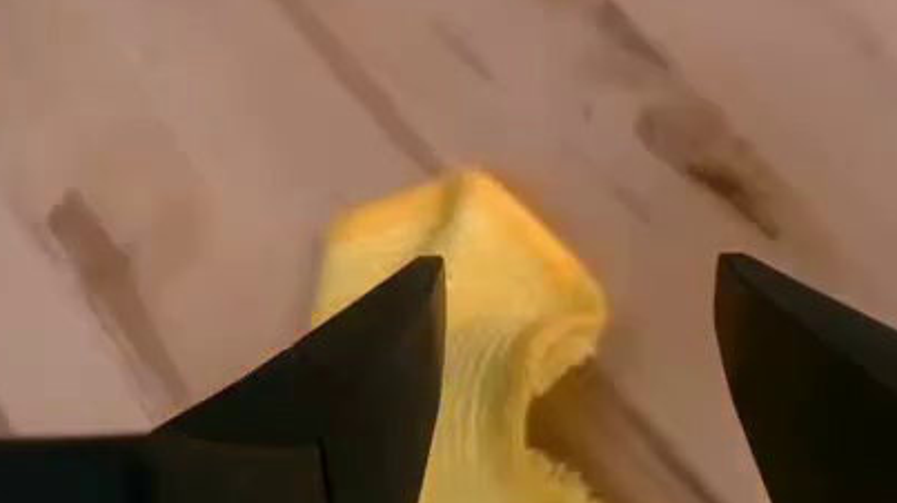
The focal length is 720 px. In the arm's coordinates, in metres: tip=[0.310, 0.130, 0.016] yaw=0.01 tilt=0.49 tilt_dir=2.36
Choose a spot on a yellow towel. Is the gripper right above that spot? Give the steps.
Yellow towel: pixel (488, 350)
Where the gripper would land: (625, 263)
Gap right in the image ≈ -0.024 m
Gap up in the image ≈ -0.017 m
Image right, in the arm's axes = (cos(yaw), sin(yaw)) = (cos(0.01), sin(0.01)) = (1.000, 0.010)
Image up, in the arm's axes = (-sin(yaw), cos(yaw)) = (-0.010, 1.000)
Move = gap right * image right + gap up * image up = -0.024 * (1.000, 0.010) + (-0.017) * (-0.010, 1.000) = (-0.024, -0.017) m
Target = tip + move = (0.310, 0.130) + (-0.024, -0.017) = (0.286, 0.113) m
Length of the move = sqrt((-0.024)^2 + (-0.017)^2) = 0.029 m
Lined up (within 0.02 m)? 0.029 >= 0.02, so no
